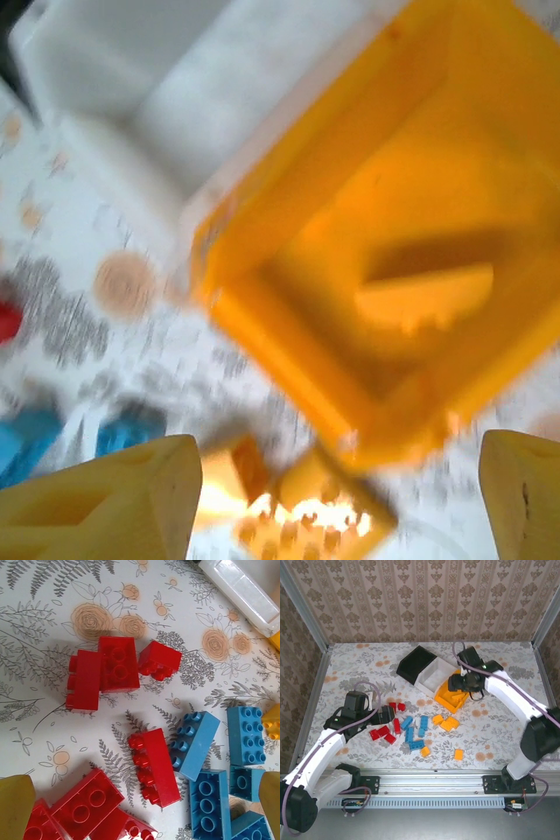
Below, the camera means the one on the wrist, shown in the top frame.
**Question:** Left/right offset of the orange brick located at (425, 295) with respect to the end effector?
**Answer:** Roughly 4.1 centimeters to the right.

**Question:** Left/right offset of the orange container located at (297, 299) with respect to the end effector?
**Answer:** Roughly 2.1 centimeters to the left.

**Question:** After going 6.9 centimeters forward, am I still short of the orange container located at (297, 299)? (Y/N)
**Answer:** Y

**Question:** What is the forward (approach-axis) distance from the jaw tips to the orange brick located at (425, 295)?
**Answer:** Approx. 11.4 centimeters.

